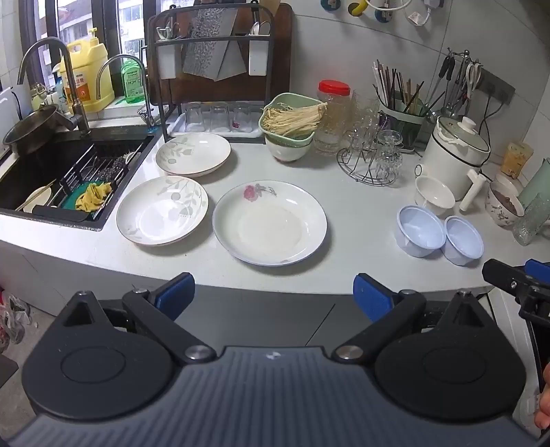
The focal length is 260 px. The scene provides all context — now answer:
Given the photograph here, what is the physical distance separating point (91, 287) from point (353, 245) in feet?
1.785

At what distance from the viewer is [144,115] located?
69.8 centimetres

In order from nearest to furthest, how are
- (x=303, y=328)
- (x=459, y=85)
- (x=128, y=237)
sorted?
1. (x=128, y=237)
2. (x=303, y=328)
3. (x=459, y=85)

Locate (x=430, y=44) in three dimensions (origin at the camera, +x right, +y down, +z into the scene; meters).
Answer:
(0.482, -0.530, 0.551)

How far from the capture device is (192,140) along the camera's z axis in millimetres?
630

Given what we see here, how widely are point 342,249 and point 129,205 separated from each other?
42.0 cm

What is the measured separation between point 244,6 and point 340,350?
618 millimetres

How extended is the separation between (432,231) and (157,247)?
1.788 ft

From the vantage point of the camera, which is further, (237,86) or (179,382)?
(237,86)

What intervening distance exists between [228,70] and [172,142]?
228mm

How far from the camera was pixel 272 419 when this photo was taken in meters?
0.038

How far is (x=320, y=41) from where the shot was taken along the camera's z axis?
1.961 ft

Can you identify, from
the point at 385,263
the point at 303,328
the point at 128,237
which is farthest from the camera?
the point at 303,328

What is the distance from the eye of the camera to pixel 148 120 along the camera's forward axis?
27.01 inches

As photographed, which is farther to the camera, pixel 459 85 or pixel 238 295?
pixel 459 85

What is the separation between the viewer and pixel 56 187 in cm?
70.7

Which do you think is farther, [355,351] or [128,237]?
[128,237]

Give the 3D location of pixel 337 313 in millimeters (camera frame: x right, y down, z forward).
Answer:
(117, 181, 445)

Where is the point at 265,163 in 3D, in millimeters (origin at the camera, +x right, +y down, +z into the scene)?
(-23, -129, 616)

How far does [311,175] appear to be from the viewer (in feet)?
1.964

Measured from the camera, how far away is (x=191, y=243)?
0.436 meters

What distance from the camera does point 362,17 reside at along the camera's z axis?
53.2 cm

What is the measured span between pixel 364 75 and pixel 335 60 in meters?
0.102
